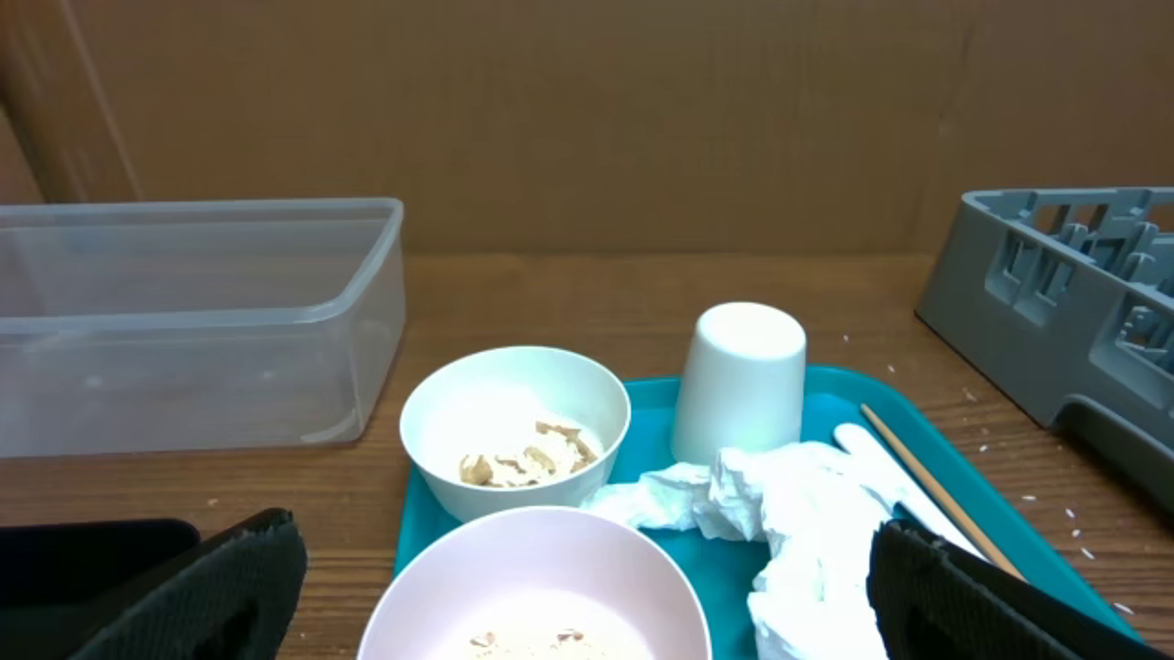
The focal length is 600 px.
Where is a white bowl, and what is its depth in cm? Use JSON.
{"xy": [543, 569], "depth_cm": 25.3}
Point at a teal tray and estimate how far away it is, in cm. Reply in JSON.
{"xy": [723, 565], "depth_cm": 28.5}
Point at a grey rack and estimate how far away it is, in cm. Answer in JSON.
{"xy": [1046, 303], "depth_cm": 38.1}
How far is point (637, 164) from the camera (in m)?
0.571
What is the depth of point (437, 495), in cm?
29.0
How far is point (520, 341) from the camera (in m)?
0.468
